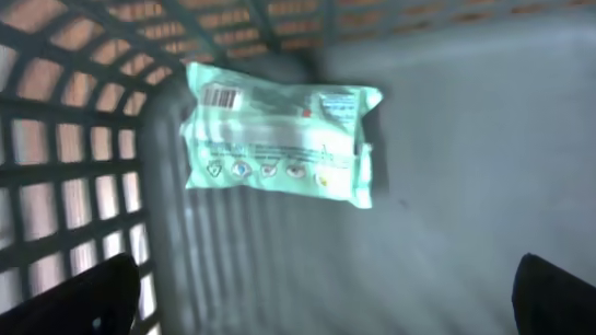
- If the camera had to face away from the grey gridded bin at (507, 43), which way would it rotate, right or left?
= left
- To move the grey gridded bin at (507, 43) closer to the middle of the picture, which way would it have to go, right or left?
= left
